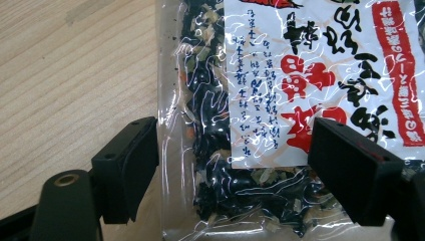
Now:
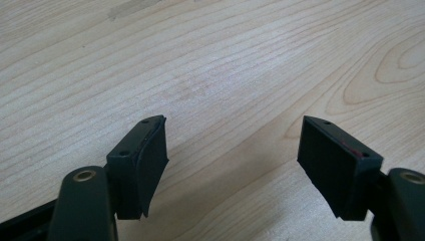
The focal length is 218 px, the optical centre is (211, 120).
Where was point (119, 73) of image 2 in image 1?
[84, 82]
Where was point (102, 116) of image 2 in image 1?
[72, 130]
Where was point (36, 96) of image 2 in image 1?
[1, 117]
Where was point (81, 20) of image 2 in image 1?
[37, 29]
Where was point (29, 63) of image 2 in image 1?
out of view
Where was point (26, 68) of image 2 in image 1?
out of view
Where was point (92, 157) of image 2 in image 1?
hidden
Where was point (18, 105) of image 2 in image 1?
out of view
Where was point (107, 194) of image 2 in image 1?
on the gripper
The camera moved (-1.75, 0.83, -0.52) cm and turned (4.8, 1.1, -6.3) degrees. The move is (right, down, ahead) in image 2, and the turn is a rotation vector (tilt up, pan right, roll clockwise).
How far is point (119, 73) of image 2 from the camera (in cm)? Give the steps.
Match in image 1: (84, 82)
Lens distortion: small
Without the rotation = (84, 82) rotated by (-4.8, -1.1, 6.3) degrees = (84, 86)
Disparity in x = 84 − 119 = -35 px
Pixels from centre = 84 − 211 = -127 px
Depth = (focal length × move right − pixels from centre × move ahead) ÷ disparity = (218 × (-1.75) − (-127) × (-0.52)) ÷ (-35) = (-381.5 − 66.04) ÷ (-35) = -447.54 ÷ (-35) = 12.8 cm
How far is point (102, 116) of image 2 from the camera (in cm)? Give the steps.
Match in image 1: (72, 130)
Lens distortion: small
Without the rotation = (72, 130) rotated by (-4.8, -1.1, 6.3) degrees = (64, 133)
Disparity in x = 64 − 102 = -38 px
Pixels from centre = 64 − 211 = -147 px
Depth = (focal length × move right − pixels from centre × move ahead) ÷ disparity = (218 × (-1.75) − (-147) × (-0.52)) ÷ (-38) = (-381.5 − 76.44) ÷ (-38) = -457.94 ÷ (-38) = 12.1 cm
